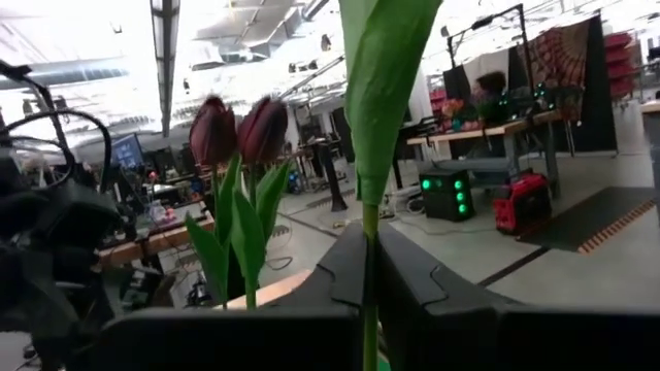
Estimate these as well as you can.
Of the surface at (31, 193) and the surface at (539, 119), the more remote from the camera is the surface at (539, 119).
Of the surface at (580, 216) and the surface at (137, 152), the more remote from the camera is the surface at (137, 152).
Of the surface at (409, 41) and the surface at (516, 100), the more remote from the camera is the surface at (516, 100).
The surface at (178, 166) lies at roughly 4.74 metres from the camera.
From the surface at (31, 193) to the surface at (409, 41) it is 0.39 metres.
